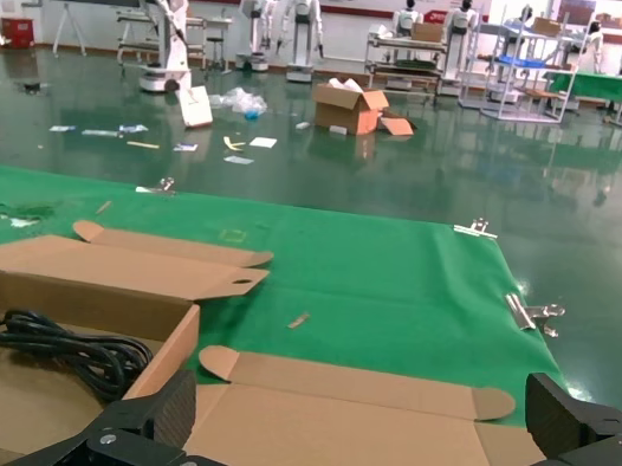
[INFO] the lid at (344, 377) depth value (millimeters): 452
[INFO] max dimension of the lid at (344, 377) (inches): 11.2
